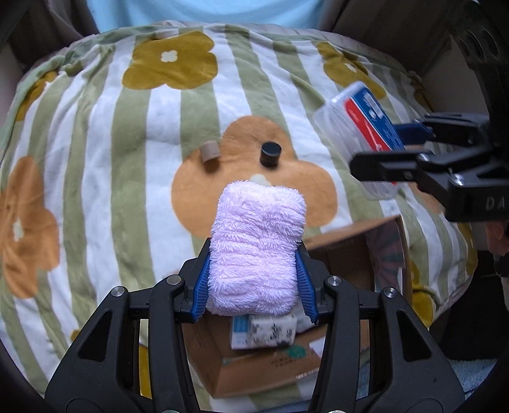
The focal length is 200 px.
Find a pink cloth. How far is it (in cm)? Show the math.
Position in the image: (258, 225)
Edge pixels: (210, 245), (294, 254)
Span in pixels = sqrt((294 - 210)**2 + (254 - 245)**2) = 84 px
Real span ~ 4.7 cm
Depth = focal length * real span / span in pixels = 200 * 4.7 / 84 = 11.2 cm
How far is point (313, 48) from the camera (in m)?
0.48
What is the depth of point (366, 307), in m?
0.07
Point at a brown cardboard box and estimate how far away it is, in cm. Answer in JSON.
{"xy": [282, 362], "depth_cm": 20.9}
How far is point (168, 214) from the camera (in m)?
0.28
